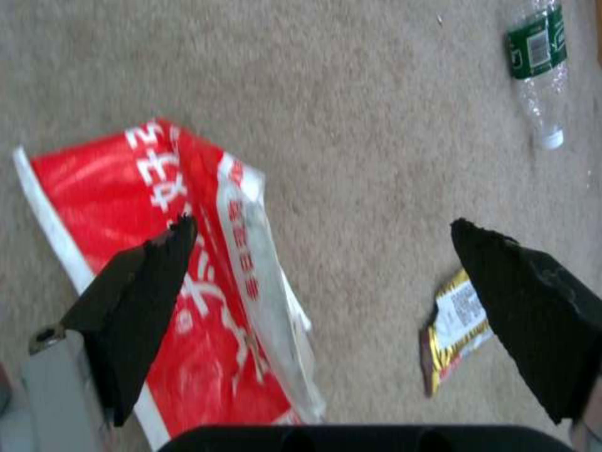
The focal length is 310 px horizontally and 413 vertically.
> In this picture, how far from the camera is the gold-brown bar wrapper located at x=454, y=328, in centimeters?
It's 28.7 cm away.
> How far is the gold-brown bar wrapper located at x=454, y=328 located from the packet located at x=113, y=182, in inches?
I'd say 11.3 in.
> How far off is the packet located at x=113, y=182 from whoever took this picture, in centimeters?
Roughly 13.0 cm.
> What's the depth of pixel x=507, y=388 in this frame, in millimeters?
366 mm.
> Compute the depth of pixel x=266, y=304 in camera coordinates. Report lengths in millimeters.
Somewhere near 118 mm.
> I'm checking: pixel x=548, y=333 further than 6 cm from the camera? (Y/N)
Y.
